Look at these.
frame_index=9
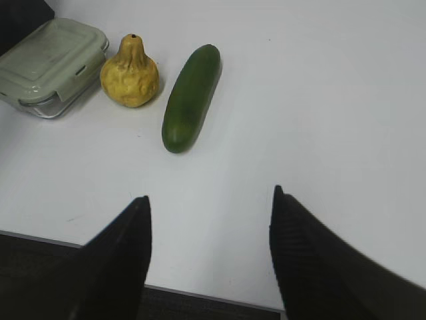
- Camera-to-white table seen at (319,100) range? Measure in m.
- 0.445 metres
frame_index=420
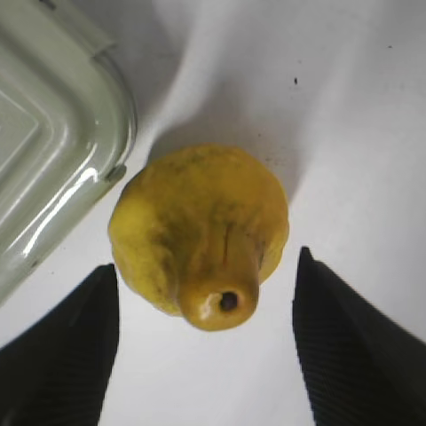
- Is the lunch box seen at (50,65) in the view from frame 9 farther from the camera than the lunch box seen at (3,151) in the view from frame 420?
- Yep
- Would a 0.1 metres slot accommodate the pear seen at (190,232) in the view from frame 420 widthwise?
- Yep
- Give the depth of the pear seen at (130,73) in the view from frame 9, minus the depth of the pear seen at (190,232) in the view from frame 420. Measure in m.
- 0.254 metres
